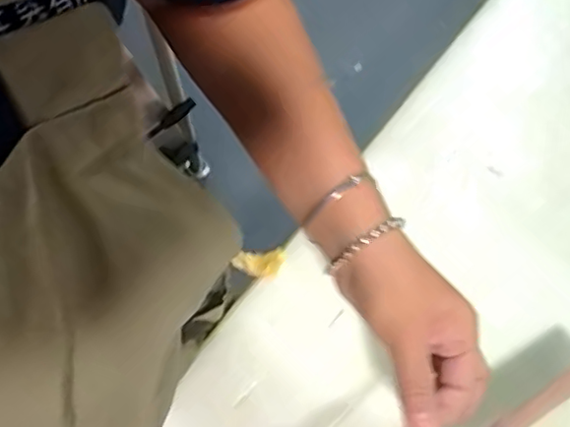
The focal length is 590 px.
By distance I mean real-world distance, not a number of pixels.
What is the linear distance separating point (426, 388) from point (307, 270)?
16.7 centimetres

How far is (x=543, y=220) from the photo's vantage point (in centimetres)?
47.0

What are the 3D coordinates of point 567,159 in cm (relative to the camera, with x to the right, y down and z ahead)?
(25.4, -4.8, 50.5)

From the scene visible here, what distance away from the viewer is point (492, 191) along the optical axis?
19.42 inches

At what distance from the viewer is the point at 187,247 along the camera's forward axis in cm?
20.8

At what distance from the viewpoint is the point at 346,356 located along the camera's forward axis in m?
0.416

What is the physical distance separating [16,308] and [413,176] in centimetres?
40.3

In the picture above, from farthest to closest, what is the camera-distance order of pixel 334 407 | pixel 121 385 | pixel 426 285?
1. pixel 334 407
2. pixel 426 285
3. pixel 121 385

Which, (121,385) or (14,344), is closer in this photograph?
(14,344)

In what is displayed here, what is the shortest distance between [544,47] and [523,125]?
0.354ft

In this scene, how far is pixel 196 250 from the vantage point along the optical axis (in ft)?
0.696

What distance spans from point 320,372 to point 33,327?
0.267 m

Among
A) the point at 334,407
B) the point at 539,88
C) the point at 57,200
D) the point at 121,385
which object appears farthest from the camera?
the point at 539,88

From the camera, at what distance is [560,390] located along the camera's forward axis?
349mm

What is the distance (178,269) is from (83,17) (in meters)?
0.089

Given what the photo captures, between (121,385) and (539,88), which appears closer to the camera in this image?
(121,385)

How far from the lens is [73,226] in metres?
0.172

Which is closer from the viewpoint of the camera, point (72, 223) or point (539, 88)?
point (72, 223)

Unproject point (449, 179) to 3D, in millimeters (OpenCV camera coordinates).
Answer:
(144, -30, 505)

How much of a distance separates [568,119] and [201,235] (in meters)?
0.441

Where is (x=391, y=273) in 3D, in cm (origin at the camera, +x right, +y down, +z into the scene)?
(5.8, 3.2, 31.6)

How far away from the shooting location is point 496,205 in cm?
48.5

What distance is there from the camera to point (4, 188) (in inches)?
6.07
